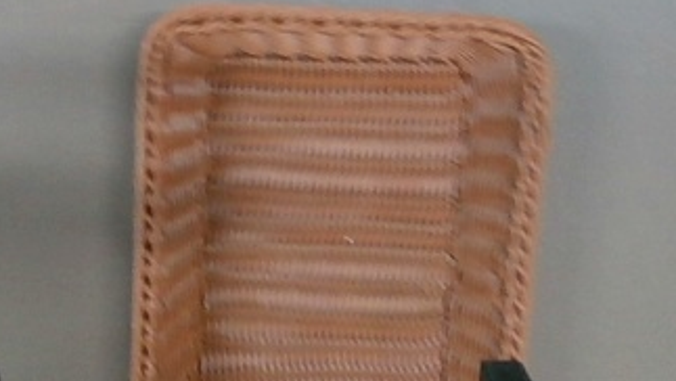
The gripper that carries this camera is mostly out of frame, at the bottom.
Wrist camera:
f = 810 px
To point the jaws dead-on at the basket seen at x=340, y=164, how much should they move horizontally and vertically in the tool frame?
1.7 inches right and 1.5 inches down
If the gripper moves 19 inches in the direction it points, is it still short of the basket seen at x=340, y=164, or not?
no
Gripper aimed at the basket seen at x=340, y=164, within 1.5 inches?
no
